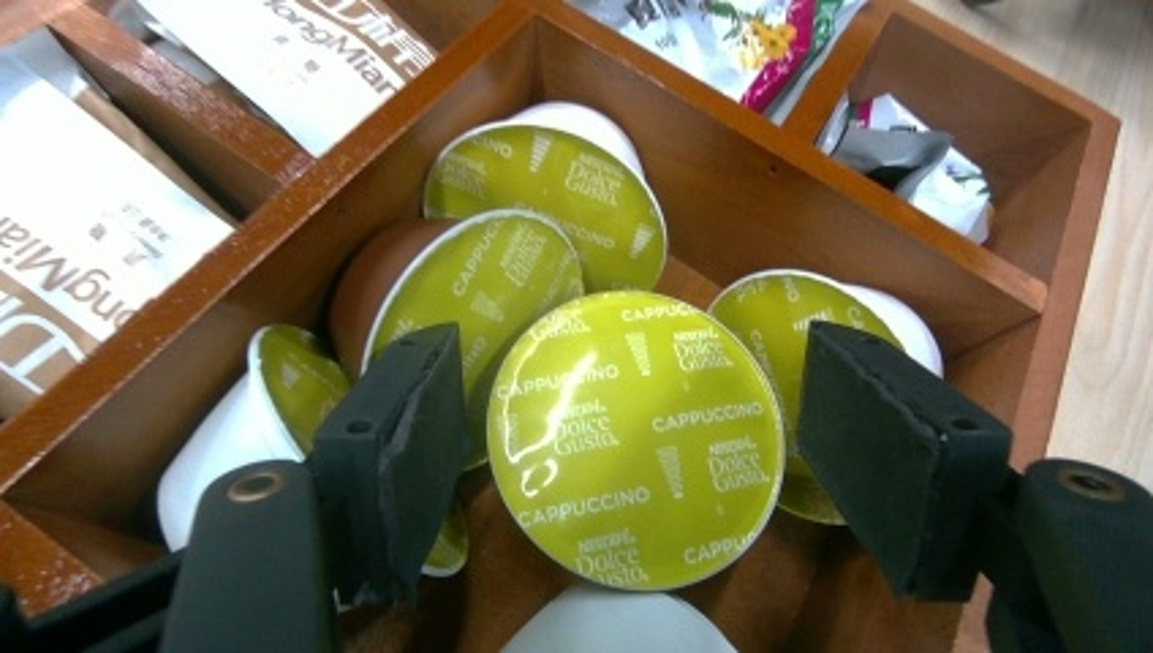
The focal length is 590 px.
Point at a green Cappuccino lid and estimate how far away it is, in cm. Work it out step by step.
Position in the image: (637, 436)
Endpoints: (636, 292), (636, 589)
Apparent span = 589 - 292 = 297 px
Real span ≈ 5.3 cm
Depth = focal length · real span / apparent span = 590 · 5.3 / 297 = 10.5 cm
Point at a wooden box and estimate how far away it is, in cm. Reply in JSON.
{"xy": [765, 208], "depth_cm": 13.1}
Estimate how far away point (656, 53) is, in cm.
14.0
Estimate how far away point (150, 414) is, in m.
0.09
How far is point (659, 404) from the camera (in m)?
0.11
